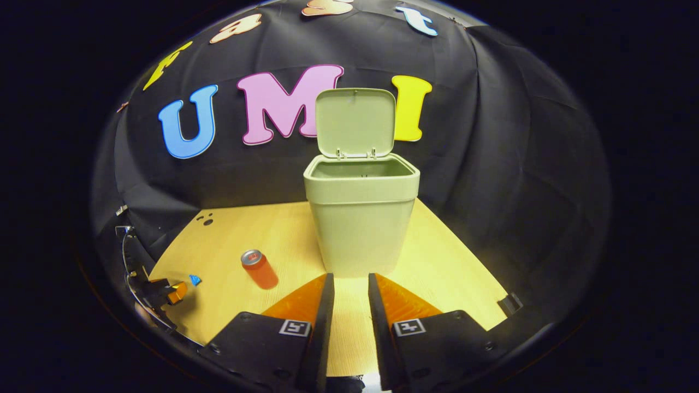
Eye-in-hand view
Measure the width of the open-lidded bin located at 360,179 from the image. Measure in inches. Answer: 7.3 in
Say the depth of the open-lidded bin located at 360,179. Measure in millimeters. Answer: 259 mm
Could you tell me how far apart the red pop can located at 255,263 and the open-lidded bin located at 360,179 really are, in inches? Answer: 11.3 in
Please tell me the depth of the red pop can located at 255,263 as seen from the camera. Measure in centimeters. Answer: 31.1 cm
